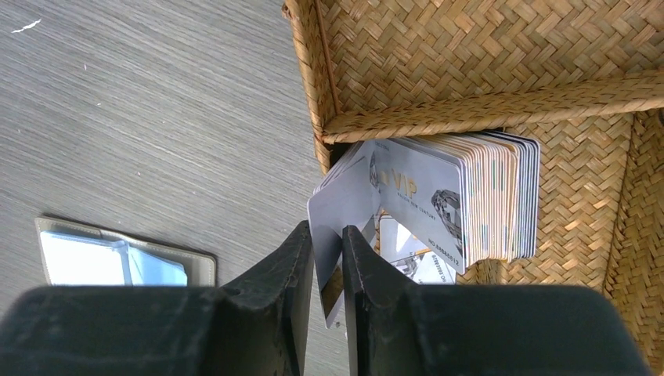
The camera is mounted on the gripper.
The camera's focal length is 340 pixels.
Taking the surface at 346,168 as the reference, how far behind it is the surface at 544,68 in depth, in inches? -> 1.2
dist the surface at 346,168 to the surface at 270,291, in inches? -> 3.7
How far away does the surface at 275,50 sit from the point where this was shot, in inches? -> 8.1
